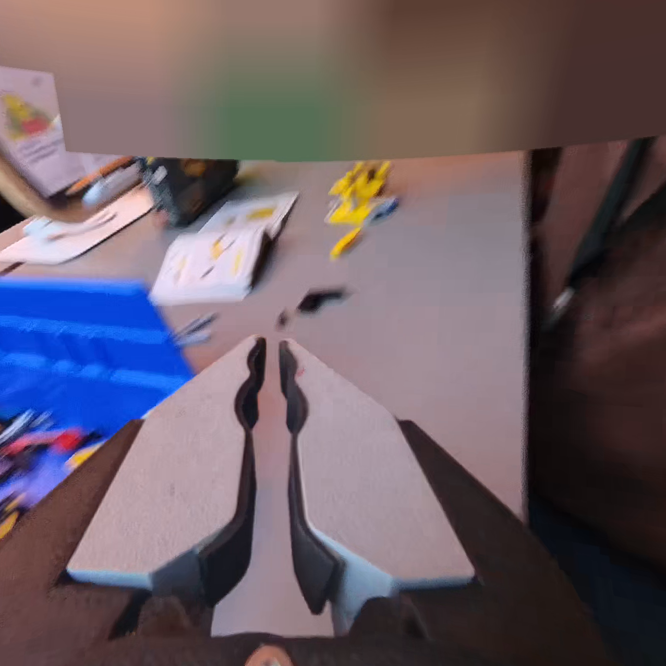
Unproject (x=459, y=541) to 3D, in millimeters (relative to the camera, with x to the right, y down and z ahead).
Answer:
(20, 35, 69)

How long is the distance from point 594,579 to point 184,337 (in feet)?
1.051

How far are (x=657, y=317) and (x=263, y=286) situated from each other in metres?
0.270

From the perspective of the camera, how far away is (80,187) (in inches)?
17.81

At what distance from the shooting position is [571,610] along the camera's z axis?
6.1 centimetres

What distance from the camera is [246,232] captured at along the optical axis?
41.9cm

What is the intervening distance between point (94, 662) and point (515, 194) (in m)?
0.502

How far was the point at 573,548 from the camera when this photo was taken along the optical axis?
0.285 meters

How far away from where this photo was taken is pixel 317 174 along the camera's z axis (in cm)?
62.3

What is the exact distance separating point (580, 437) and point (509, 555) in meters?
0.244

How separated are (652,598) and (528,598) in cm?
26.1

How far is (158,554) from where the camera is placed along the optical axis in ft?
0.196

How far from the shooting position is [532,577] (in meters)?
0.065

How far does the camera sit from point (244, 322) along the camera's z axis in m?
0.338

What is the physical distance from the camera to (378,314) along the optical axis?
325 millimetres

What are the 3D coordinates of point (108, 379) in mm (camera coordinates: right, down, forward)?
(-124, 26, 213)

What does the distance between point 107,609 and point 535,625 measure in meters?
0.060

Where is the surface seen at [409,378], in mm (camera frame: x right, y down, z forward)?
(44, 30, 265)
